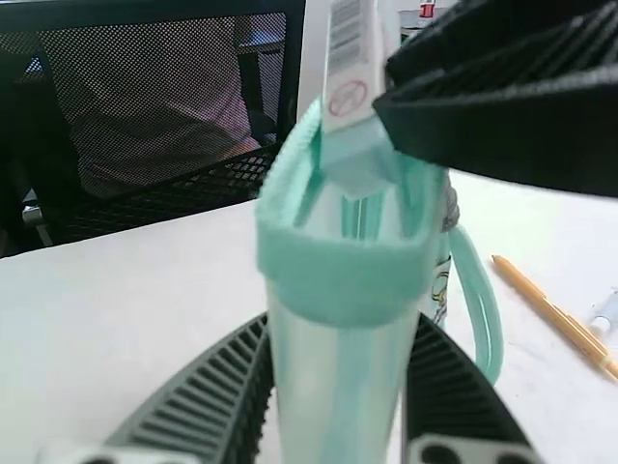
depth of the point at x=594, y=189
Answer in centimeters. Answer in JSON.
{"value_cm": 6.7}
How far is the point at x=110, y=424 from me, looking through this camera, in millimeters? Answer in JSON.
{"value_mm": 254}
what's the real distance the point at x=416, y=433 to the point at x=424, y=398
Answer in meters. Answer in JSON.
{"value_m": 0.009}
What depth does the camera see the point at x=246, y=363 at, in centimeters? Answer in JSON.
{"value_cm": 10.0}
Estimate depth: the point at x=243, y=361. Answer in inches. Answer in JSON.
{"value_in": 3.9}
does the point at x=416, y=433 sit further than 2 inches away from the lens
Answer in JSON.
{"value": true}
